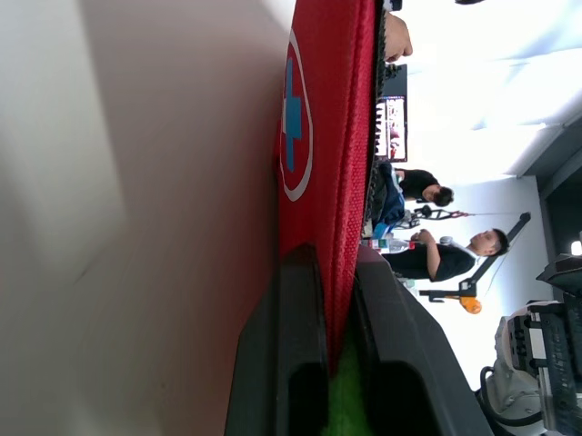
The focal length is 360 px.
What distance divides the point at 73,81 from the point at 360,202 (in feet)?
0.224

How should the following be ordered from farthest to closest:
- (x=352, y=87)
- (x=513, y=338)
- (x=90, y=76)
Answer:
(x=513, y=338), (x=90, y=76), (x=352, y=87)

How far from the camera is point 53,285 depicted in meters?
0.071

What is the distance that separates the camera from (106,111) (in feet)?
0.282

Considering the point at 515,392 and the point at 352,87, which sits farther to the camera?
the point at 515,392

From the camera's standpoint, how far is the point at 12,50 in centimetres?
6.5

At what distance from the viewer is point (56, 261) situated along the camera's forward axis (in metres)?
0.072

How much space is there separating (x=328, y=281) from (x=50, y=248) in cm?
5.7

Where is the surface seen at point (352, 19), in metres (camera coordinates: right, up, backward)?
(0.010, 0.035, -0.061)

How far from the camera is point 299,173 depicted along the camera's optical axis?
4.32 inches

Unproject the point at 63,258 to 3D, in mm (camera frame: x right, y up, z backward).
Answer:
(-48, -8, -74)

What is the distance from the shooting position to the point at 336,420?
6.3 cm

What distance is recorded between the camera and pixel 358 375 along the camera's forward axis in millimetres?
66

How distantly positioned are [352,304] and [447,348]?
18 millimetres

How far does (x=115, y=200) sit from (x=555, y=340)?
0.251 m

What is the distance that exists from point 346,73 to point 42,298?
0.072 m

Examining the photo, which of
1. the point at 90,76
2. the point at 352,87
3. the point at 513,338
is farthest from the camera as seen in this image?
the point at 513,338

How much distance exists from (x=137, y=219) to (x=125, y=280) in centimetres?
1.6

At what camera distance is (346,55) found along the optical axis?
0.204ft

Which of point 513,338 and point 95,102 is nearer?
point 95,102

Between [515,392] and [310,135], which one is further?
[515,392]

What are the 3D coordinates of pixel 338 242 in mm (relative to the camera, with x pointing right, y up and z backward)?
(8, -4, -65)

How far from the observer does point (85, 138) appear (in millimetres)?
80
